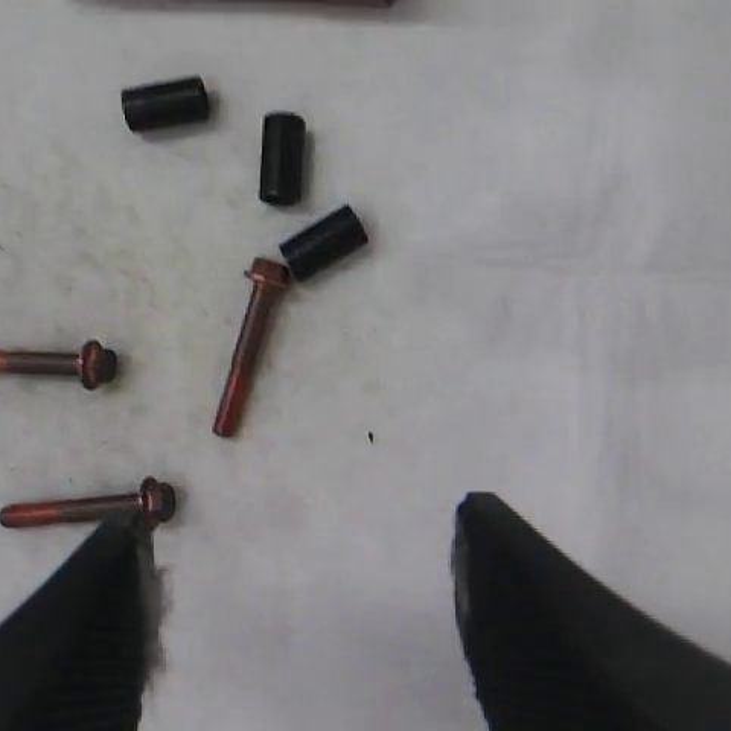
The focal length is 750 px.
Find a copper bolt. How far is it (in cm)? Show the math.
Location: (268, 274)
Edge pixels: (213, 431), (274, 261)
Size in the image = sqrt((274 - 213)^2 + (431 - 261)^2) = 181 px
Physical size ≈ 7.4 cm
Depth = focal length * physical size / size in the image = 750 * 7.4 / 181 = 30.7 cm
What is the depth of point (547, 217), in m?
0.303
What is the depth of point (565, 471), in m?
0.295
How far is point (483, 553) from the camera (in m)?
0.099
